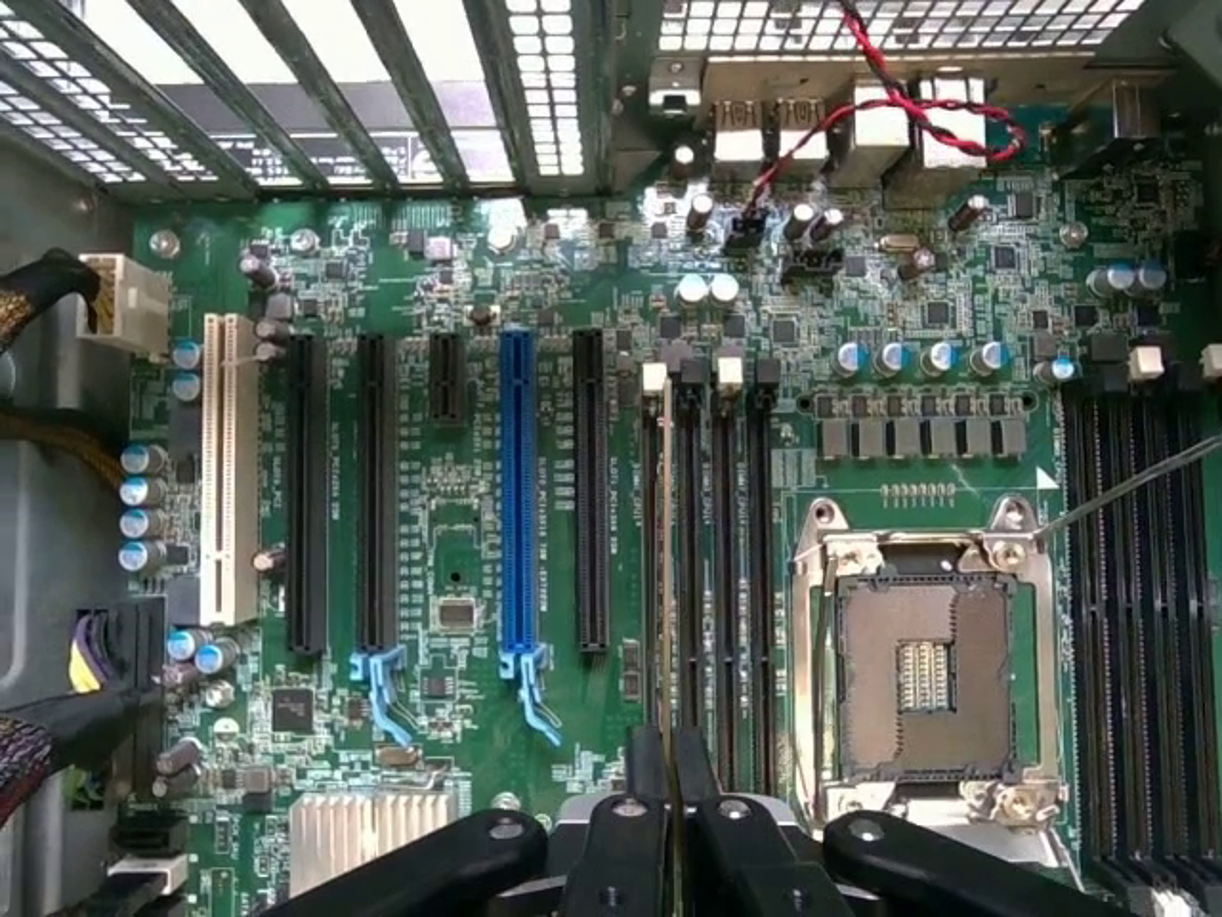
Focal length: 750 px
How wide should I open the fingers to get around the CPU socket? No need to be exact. 0.08 m.
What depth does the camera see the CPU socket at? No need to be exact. 0.22 m.
